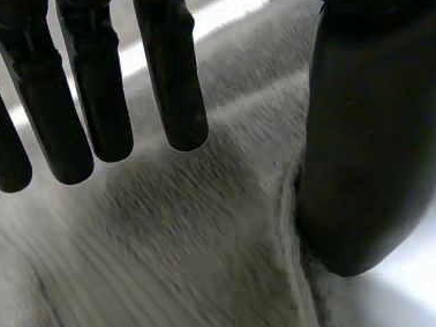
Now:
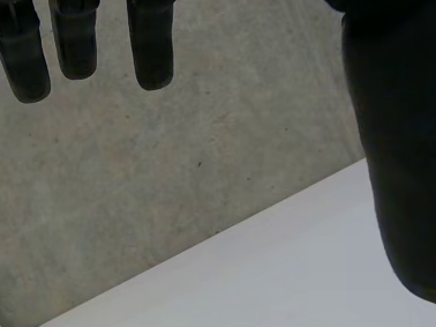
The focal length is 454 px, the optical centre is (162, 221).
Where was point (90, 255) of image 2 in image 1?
out of view
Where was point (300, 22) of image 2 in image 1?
out of view
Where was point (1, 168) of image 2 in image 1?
out of view
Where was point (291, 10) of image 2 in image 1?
out of view
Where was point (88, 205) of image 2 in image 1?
out of view
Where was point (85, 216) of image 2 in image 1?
out of view
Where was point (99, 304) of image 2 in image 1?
out of view
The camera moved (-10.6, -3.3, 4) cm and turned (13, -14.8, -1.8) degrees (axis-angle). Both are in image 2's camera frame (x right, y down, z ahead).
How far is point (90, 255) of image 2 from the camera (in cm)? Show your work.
Match in image 1: out of view, so can't triangulate
Depth ≈ 64.6 cm
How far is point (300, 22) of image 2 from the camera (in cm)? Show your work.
Match in image 1: out of view, so can't triangulate
Depth ≈ 60.6 cm
